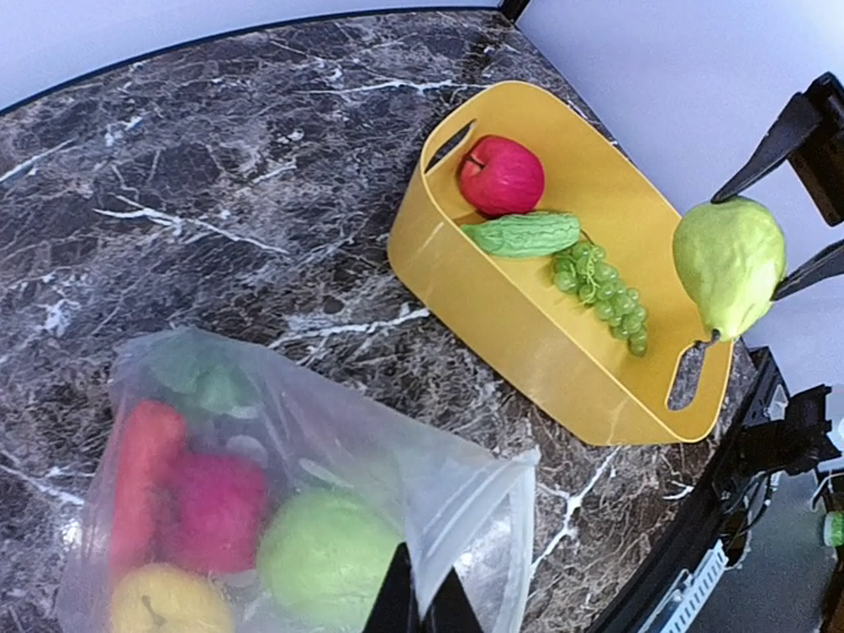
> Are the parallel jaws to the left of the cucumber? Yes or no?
yes
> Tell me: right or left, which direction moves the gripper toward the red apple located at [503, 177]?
right
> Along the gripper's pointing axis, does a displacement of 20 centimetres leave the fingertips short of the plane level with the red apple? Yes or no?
yes
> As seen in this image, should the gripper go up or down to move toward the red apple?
up
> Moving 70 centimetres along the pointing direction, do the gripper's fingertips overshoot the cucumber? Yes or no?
yes
